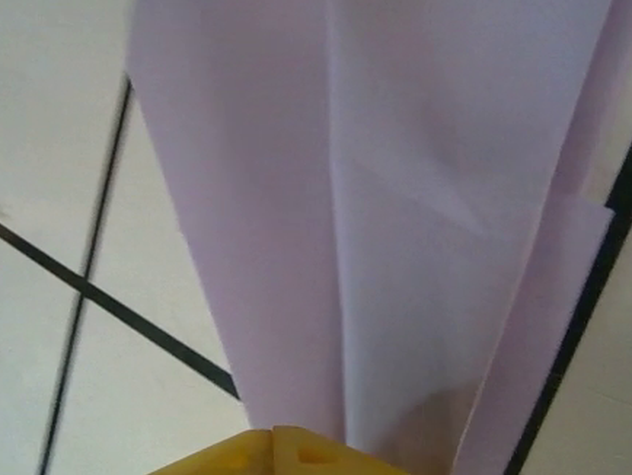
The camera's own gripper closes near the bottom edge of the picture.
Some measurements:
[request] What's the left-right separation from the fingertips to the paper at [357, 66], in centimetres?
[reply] 1.5 right
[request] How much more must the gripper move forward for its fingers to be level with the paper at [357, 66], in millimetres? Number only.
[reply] 33
